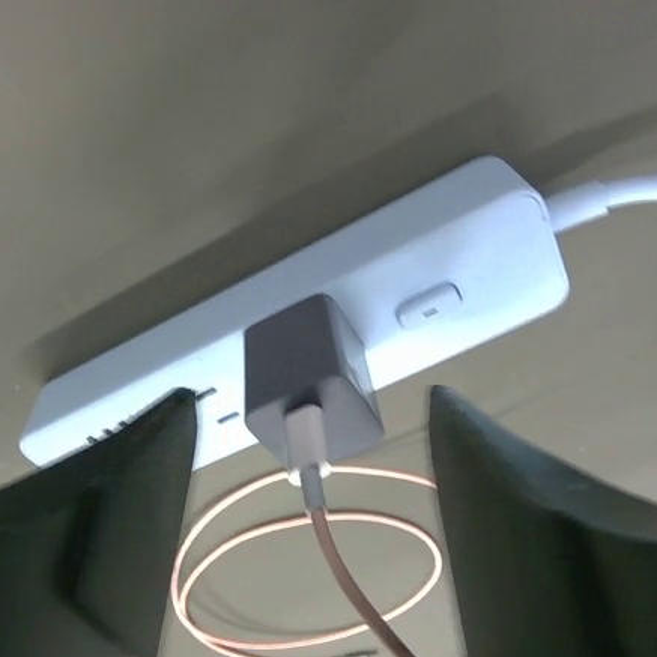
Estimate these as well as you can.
If a bug swapped left and right in a detector, which object would it wrongly call the right one, the switch at pixel (427, 304) or the grey plug at pixel (307, 375)?
A: the switch B: the grey plug
B: the grey plug
Turning the picture a quarter turn clockwise, is the grey plug at pixel (307, 375) then below or above the pale strip at pixel (465, 265)?
A: above B: below
A: above
Would the pale strip at pixel (465, 265) be on the right or left hand side of a person looking over the camera's shoulder?
A: left B: right
B: right
